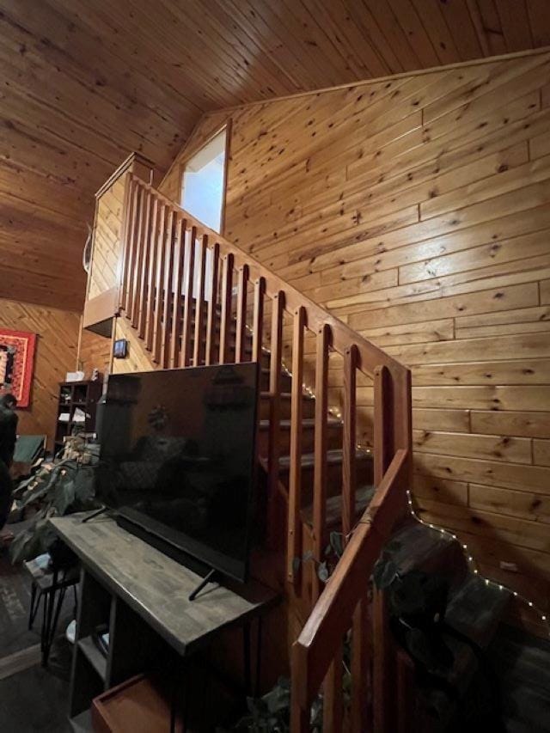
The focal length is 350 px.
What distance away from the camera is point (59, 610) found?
2.04 m

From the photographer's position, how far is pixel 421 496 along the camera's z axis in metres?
2.06

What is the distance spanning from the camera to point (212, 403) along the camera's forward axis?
1467 mm

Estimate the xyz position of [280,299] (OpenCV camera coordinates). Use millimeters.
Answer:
(26, -307, 1612)

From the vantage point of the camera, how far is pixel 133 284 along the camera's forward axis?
109 inches

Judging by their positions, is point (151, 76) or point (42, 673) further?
point (151, 76)

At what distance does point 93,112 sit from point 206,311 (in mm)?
3068

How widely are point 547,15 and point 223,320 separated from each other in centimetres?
214

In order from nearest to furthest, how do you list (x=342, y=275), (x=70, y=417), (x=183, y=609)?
(x=183, y=609) → (x=342, y=275) → (x=70, y=417)

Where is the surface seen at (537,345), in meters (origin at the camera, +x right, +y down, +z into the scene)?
(1.30, -0.10, 1.73)

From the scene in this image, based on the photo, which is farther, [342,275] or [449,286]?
[342,275]

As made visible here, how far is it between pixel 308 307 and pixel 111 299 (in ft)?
7.20

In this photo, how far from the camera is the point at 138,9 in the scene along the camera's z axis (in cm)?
288

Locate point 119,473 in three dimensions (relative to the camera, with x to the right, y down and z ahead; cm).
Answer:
(-86, 59, 193)

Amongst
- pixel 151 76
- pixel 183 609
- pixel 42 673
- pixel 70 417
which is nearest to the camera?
pixel 183 609

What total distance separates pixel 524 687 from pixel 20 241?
20.9ft

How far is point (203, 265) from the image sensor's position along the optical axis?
2.09 metres

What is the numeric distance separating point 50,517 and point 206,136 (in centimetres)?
441

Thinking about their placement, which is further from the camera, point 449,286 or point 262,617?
point 449,286

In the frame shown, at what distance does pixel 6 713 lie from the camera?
1565 mm

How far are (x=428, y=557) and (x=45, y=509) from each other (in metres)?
2.21

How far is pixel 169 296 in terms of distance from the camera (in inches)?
93.4

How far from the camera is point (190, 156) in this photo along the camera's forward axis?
4.64 m
